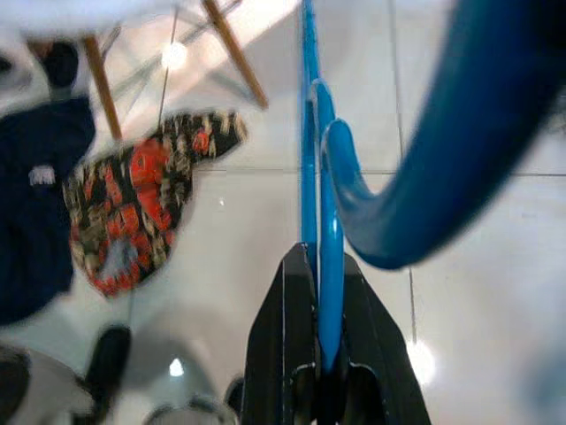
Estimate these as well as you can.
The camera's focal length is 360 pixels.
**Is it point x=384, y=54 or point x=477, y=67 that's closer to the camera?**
Should be point x=477, y=67.

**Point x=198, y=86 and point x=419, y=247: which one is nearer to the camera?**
Should be point x=419, y=247.

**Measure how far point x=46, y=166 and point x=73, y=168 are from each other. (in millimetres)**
I'd say 57 mm.

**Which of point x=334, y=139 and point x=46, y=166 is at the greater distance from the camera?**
Point x=46, y=166, I'd say.

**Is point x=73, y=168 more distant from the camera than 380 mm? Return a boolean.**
True

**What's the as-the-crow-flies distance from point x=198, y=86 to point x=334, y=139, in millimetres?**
It's about 876 mm.

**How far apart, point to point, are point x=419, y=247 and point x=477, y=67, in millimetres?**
That's roughly 33 mm.

